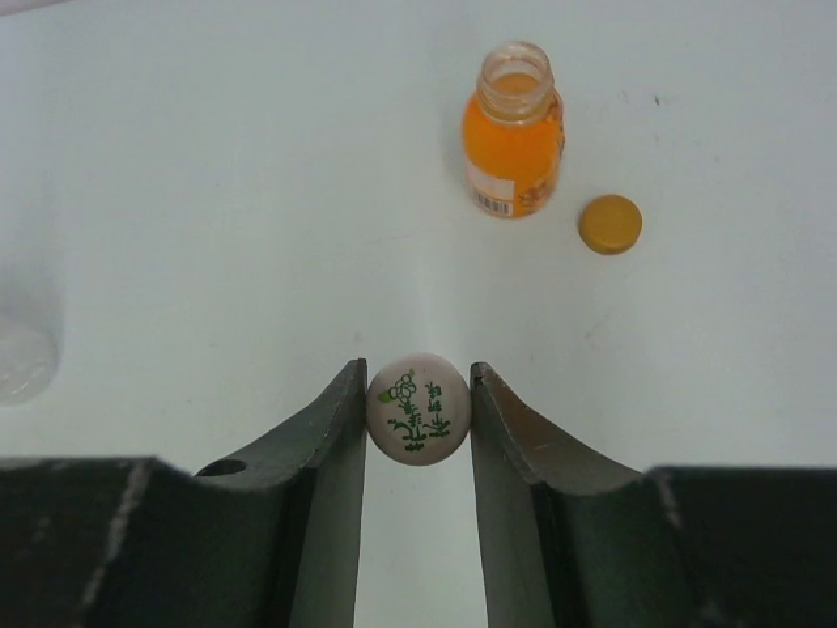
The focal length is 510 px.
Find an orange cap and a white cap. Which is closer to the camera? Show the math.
Orange cap: at (611, 221), depth ≈ 33.6 cm
White cap: at (417, 412), depth ≈ 13.6 cm
Compare the depths: 13.6 < 33.6
Closer: white cap
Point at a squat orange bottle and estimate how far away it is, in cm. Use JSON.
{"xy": [515, 130], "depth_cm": 27.5}
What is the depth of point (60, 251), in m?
0.407
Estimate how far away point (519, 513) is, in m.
0.074
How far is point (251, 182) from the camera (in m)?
0.396
